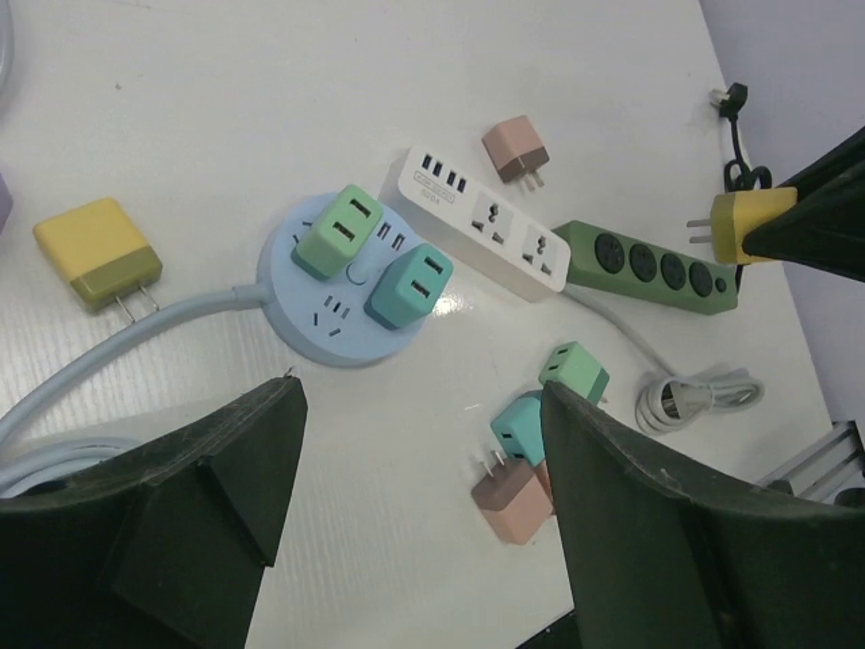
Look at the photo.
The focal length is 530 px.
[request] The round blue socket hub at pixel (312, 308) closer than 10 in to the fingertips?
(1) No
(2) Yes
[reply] 2
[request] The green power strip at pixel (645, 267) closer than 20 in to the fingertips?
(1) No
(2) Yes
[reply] 2
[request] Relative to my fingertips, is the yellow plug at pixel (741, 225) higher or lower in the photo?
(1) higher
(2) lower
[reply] 1
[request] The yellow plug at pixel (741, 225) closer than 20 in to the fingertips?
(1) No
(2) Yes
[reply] 2
